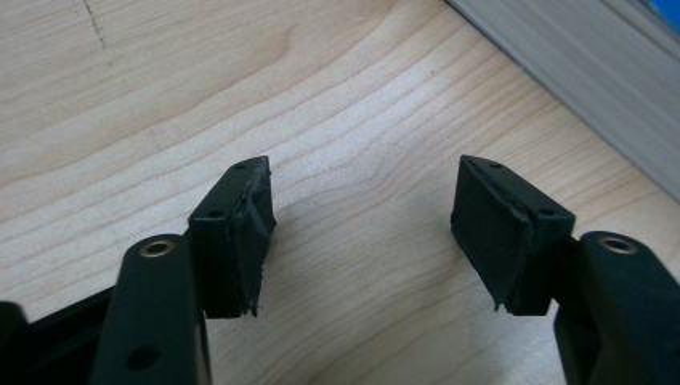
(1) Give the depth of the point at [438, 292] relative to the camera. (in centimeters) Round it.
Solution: The depth is 10 centimeters.
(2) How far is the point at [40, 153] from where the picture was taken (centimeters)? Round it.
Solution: 12 centimeters or so.
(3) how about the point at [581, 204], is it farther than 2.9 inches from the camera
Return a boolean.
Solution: true
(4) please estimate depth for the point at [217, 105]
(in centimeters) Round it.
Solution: That's 13 centimeters.
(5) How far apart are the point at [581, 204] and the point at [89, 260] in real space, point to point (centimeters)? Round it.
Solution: About 16 centimeters, straight-line.
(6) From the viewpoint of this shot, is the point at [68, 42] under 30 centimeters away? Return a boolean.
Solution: true
